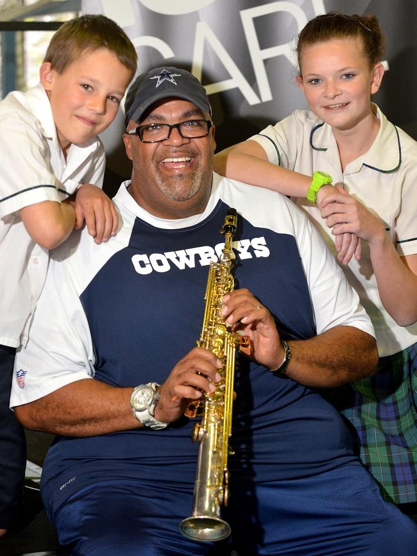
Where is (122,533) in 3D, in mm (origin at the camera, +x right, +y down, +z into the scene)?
(-204, 608, 1822)

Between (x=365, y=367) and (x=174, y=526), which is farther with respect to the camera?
(x=365, y=367)

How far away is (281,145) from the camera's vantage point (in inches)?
105

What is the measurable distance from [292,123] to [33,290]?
1.12m

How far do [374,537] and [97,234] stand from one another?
43.8 inches

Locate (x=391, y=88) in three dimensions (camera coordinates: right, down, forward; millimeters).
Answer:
(715, -741, 2986)

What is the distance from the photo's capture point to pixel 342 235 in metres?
2.31

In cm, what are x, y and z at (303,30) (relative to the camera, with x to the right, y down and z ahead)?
(31, -82, 254)

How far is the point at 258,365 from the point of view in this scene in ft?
7.19

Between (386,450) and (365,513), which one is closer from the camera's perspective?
(365,513)

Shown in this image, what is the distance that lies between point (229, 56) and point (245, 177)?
2.40ft

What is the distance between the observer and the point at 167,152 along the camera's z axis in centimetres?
231

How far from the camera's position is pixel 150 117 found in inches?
91.4

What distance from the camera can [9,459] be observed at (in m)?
2.36

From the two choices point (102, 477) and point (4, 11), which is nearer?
point (102, 477)

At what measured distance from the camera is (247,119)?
3.03 m

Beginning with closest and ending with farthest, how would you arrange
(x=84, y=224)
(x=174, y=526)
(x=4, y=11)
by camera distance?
(x=174, y=526)
(x=84, y=224)
(x=4, y=11)

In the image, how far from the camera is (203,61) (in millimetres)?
2973

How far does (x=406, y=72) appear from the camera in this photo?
297 cm

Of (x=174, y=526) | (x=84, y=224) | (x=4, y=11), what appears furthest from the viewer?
(x=4, y=11)

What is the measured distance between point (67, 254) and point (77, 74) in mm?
528

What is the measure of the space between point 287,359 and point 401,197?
0.78 metres

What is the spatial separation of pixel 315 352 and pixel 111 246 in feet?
2.20
